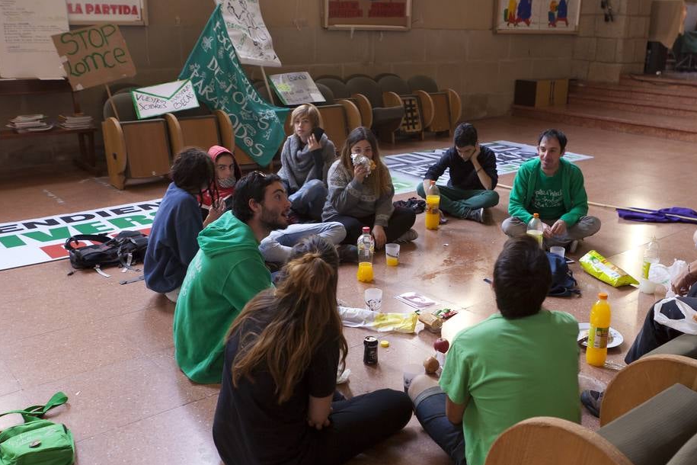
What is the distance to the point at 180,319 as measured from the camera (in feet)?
10.3

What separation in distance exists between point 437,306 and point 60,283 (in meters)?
2.32

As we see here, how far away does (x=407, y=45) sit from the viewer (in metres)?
9.87

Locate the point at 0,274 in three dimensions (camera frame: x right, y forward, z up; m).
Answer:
(-2.20, 4.46, -0.27)

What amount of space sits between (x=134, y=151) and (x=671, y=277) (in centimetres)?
486

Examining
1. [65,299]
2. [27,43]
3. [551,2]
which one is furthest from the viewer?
[551,2]

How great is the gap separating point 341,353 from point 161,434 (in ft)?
2.56

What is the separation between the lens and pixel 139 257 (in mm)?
4695

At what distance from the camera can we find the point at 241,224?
295 cm

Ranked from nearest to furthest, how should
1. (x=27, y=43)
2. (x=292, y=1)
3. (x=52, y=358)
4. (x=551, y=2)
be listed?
(x=52, y=358) < (x=27, y=43) < (x=292, y=1) < (x=551, y=2)

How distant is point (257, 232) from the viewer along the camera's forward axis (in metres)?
3.01

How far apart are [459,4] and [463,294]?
24.1 ft

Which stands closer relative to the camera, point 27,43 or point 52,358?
point 52,358

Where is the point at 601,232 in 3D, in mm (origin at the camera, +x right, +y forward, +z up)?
(2031, 5350, -3)

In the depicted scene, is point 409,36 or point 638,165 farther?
point 409,36

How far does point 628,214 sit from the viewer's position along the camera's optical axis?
226 inches

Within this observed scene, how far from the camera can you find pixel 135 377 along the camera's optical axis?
3183 mm

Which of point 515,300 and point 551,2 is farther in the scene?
point 551,2

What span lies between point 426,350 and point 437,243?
1791 mm

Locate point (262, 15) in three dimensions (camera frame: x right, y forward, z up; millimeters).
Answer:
(-1028, 8254, 2611)

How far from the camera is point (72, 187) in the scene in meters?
6.72

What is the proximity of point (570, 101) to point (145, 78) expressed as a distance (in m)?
7.77

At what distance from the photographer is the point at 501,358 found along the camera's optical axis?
2.09 meters
